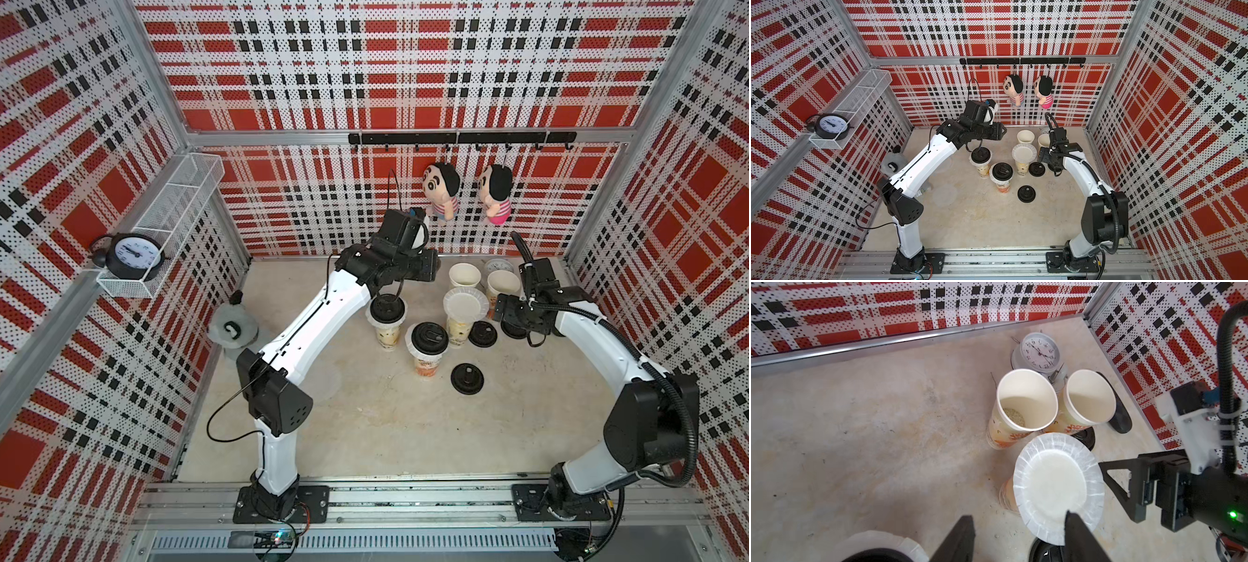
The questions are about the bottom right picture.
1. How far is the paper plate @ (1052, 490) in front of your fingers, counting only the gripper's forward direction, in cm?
12.4 centimetres
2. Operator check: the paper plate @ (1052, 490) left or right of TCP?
right
